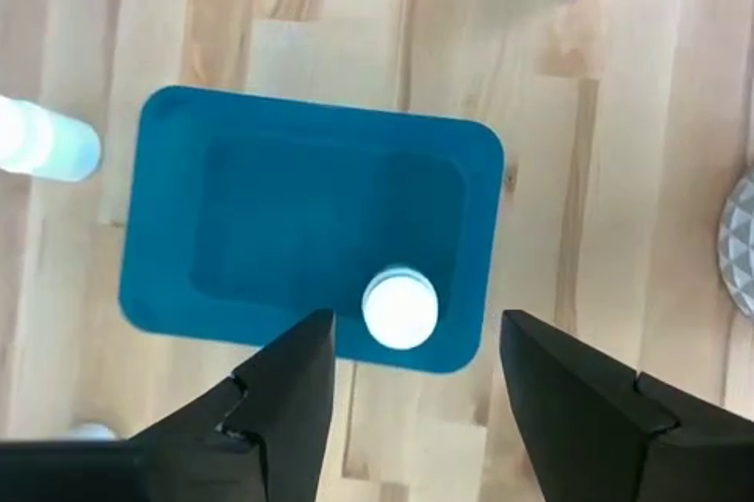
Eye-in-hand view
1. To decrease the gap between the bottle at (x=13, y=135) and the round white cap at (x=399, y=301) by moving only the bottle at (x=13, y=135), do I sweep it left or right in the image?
Right
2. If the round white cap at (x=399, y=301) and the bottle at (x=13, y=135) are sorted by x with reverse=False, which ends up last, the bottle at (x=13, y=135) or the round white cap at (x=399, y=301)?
The round white cap
